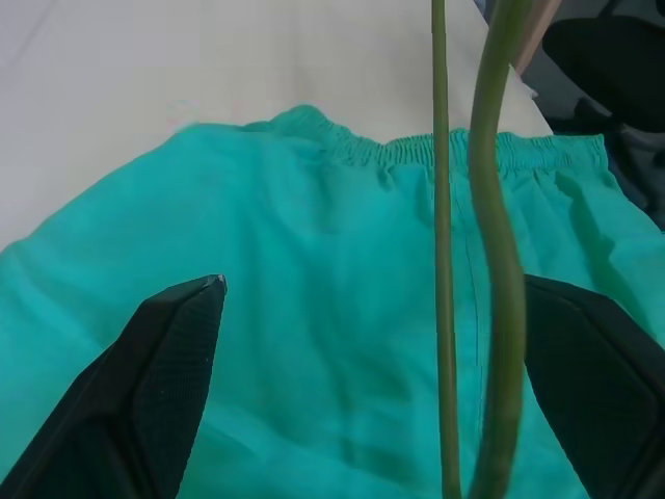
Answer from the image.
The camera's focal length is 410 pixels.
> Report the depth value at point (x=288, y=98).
About 11.2 in.
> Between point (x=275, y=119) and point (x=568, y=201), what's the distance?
About 6.8 in.
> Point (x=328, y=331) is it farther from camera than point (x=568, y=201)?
Nope.
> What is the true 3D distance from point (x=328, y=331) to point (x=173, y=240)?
About 3.1 in.
